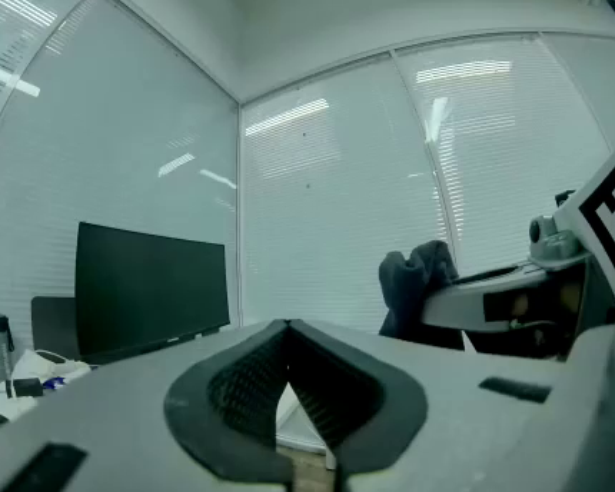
Query: Tell me the distance from the viewpoint to the spot at pixel <303, 93>. Answer in meters.
Result: 1.309 metres.
Query: Can you measure the spot at pixel <285, 86> to the spot at pixel <434, 196>? Answer in meters.
Result: 1.292 metres.
Query: What depth would a depth sensor at the camera report for the spot at pixel <385, 146>? Answer in meters.
Result: 1.109 metres.
